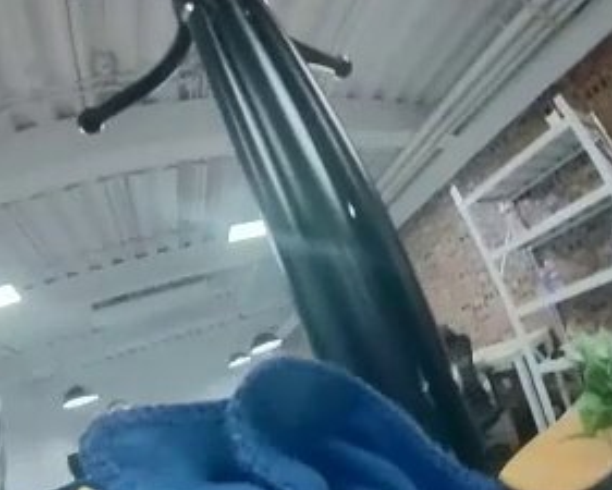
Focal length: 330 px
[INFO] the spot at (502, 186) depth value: 2.2 metres.
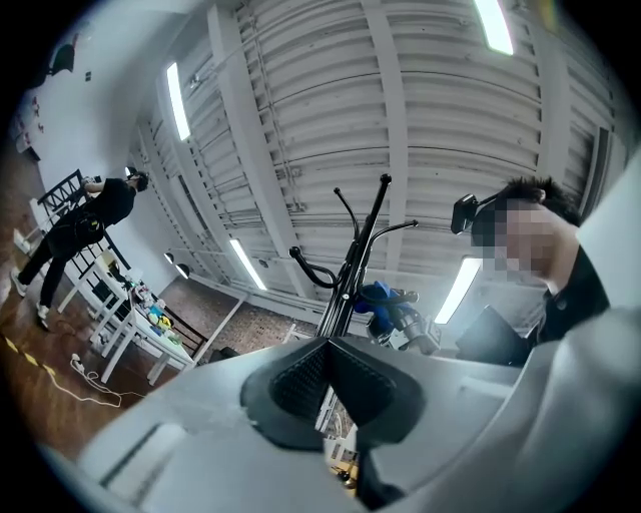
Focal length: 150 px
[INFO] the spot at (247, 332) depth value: 3.1 metres.
